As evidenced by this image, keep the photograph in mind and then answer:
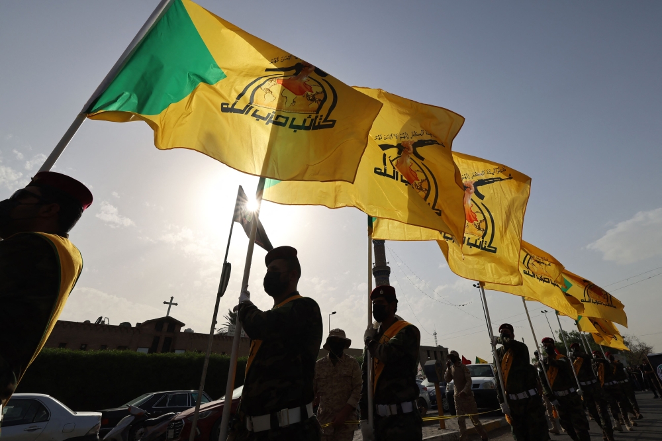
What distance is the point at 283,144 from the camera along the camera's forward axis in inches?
140

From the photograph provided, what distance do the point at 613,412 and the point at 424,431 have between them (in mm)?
5389

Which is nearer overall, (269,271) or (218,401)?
(269,271)

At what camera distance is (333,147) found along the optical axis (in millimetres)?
3613

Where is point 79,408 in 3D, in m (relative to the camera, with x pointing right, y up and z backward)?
(-10.96, -8.21, -15.48)

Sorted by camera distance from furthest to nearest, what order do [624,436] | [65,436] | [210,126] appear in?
[624,436] → [65,436] → [210,126]

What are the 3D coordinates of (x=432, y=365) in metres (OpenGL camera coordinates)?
(6.20, -8.83, -21.67)

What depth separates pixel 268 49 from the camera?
3.95m

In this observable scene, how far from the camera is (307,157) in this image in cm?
353

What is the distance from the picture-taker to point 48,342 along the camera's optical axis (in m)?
26.5

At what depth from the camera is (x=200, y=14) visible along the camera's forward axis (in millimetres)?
3877

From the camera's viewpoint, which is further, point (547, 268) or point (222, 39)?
point (547, 268)

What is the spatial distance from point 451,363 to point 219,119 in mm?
8475

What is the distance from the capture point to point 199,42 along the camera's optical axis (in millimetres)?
3785

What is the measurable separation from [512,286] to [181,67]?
246 inches

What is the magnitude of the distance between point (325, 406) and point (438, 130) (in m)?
4.33

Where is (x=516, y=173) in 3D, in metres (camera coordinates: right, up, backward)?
(3.42, 0.87, -6.54)

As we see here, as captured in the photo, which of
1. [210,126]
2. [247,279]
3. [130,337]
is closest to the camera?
[247,279]

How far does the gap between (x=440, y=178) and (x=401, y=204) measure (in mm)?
917

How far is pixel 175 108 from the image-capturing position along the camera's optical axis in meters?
3.46

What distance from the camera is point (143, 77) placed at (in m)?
3.40

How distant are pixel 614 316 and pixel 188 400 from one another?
41.9 feet

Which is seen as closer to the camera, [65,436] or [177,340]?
[65,436]
